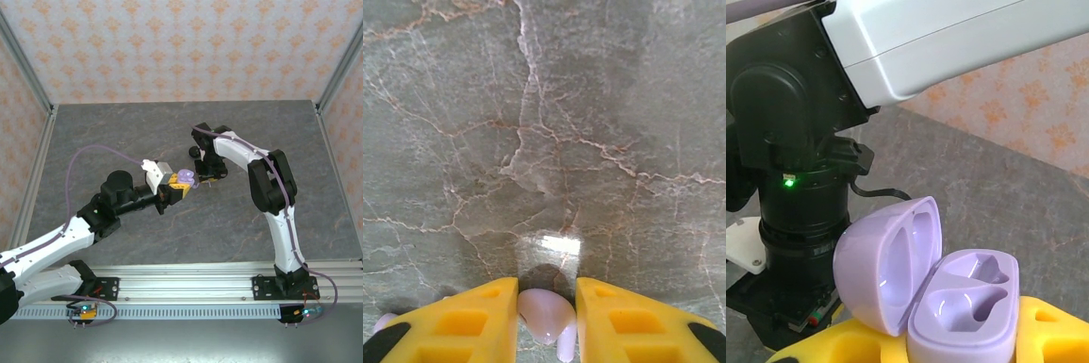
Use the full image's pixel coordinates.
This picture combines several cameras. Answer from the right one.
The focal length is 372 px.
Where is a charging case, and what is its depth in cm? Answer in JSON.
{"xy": [963, 342], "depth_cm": 6.2}
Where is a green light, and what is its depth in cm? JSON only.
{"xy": [788, 181], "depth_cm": 21.9}
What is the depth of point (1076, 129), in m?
0.689
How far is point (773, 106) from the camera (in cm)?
17.3
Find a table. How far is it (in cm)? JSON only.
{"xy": [1087, 228], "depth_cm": 54.7}
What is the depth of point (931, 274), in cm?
9.0
